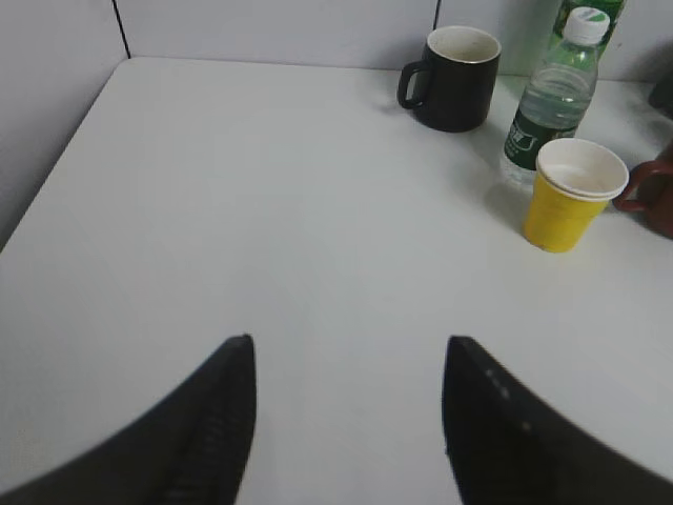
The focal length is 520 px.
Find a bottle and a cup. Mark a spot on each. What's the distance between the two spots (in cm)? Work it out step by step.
Bottle: pixel (562, 86), depth ~ 46.5 cm
Cup: pixel (456, 71), depth ~ 54.8 cm
Difference in the image plane ~ 8.5 cm
Depth difference = 54.8 - 46.5 = 8.3 cm
Total distance = sqrt(difference in the image plane**2 + depth difference**2) = sqrt(8.5**2 + 8.3**2) = 11.9 cm
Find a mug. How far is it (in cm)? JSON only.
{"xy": [653, 176], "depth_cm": 48.3}
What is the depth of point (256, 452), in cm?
33.4
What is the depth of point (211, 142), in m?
0.558
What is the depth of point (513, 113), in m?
0.631
